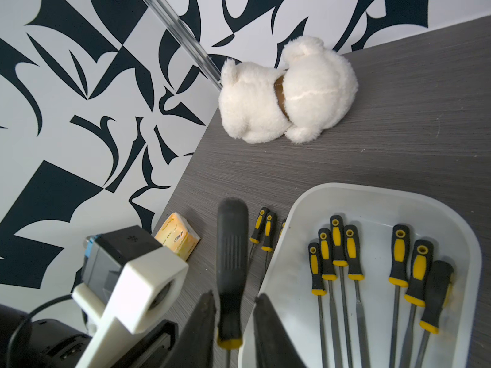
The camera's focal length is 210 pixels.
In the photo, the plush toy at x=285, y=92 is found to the right of the gripper.
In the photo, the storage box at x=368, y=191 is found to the right of the gripper.
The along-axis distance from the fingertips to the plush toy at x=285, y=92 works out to 0.293 metres.
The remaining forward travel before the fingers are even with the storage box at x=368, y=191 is 0.137 metres.
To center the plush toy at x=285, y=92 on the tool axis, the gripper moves 0.074 metres to the right and 0.066 metres up.
